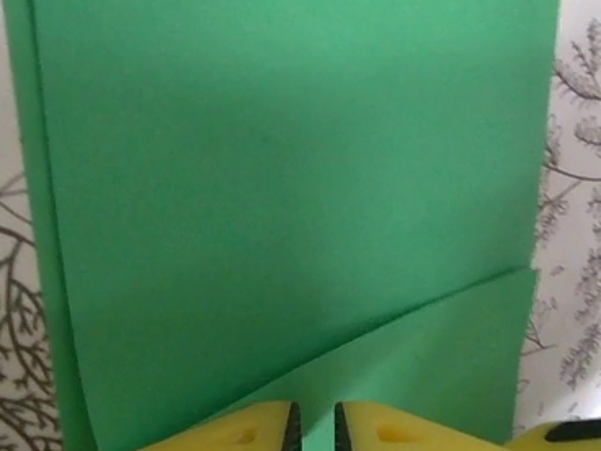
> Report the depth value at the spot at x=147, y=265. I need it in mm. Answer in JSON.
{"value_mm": 78}
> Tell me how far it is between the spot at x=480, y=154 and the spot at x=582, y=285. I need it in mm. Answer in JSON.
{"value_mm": 58}
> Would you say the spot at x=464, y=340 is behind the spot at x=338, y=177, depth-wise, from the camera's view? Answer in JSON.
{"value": true}
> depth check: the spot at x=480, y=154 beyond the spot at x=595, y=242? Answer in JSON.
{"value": false}
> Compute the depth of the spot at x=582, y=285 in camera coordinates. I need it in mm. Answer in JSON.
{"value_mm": 152}
